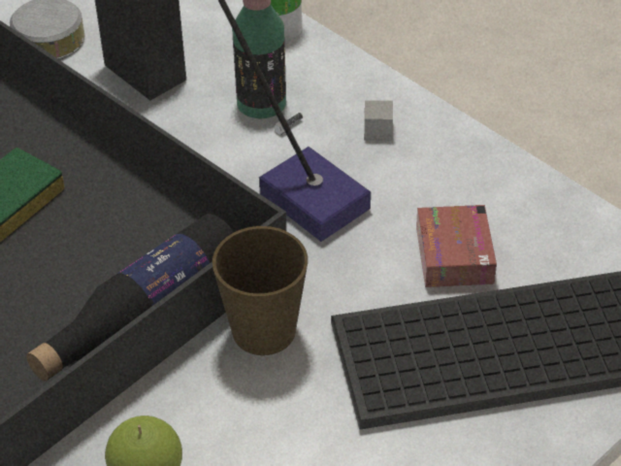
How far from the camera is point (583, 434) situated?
4.072ft

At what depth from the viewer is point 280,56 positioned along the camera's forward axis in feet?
4.92

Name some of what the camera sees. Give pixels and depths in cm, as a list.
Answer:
- cube [378,120]: 149.8 cm
- box [455,246]: 136.4 cm

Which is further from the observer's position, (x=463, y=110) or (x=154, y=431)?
(x=463, y=110)

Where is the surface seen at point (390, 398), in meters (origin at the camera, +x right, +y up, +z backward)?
(0.073, -0.150, -1.250)

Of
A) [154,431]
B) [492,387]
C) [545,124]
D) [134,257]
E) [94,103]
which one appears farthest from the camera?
[545,124]

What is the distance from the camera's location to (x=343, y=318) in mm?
1317

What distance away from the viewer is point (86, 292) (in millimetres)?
1363

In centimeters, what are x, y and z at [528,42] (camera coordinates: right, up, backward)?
(41.4, 36.3, -262.0)

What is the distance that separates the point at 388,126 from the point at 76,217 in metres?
0.35

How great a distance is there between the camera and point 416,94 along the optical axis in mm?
1572

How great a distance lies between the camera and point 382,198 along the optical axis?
1.46m

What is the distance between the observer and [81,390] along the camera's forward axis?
4.031 feet

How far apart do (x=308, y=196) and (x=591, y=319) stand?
313 millimetres

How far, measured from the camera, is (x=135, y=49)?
1530 mm

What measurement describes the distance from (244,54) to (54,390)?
0.46m

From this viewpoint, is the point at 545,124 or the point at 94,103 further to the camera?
the point at 545,124

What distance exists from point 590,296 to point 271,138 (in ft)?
1.32
